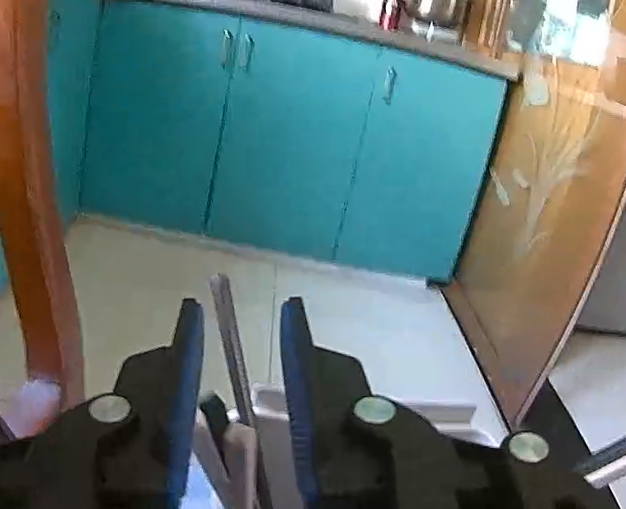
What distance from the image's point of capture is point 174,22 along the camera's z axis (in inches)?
50.61

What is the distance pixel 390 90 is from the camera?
1411mm

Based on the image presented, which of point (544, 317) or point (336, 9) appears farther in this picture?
point (336, 9)

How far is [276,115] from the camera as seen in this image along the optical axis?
4.679ft

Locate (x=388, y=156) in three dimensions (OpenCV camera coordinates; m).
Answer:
(0.231, -0.289, 1.498)

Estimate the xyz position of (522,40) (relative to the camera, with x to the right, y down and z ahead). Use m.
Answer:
(0.690, -0.649, 1.417)

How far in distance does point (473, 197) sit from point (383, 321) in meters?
0.49

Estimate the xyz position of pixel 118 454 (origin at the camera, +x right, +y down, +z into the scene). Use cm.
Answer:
(-2.9, 3.2, 7.0)

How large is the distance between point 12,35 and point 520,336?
1.27m

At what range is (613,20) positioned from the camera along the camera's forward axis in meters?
0.95

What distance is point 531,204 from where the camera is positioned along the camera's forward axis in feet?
4.21

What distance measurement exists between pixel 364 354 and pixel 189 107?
0.85 m

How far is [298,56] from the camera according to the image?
135.4cm

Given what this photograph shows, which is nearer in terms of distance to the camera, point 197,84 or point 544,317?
point 544,317

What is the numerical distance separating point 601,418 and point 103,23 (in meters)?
1.84

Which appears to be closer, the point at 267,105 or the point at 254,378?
the point at 254,378

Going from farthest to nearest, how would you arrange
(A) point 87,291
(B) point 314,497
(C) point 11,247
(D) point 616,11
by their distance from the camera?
(A) point 87,291 → (D) point 616,11 → (C) point 11,247 → (B) point 314,497

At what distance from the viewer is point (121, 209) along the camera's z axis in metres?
1.52

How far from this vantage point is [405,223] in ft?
5.25

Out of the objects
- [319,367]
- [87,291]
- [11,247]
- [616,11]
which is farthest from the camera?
[87,291]

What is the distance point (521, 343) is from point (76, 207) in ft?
4.43

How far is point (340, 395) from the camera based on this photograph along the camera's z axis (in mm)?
88

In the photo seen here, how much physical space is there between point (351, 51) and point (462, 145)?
447 millimetres
